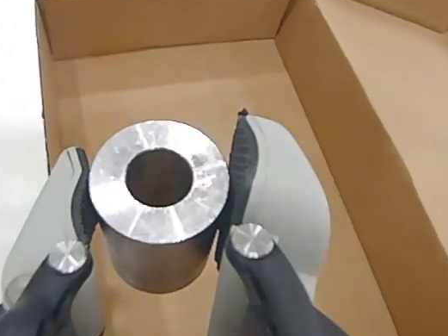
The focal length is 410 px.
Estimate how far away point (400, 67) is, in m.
0.32
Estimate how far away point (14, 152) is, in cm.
30.6
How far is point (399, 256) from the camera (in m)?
0.26
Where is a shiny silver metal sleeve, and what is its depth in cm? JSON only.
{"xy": [163, 251], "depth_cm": 10.3}
